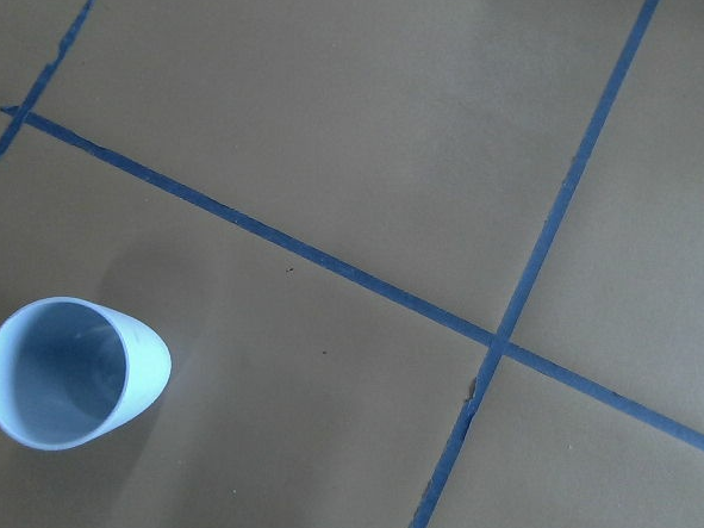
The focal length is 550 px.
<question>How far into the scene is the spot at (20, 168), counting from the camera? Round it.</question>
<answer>Depth: 42cm.</answer>
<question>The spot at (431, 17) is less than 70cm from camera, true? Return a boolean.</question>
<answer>true</answer>
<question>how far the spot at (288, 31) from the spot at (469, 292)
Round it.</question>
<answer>The distance is about 25cm.</answer>
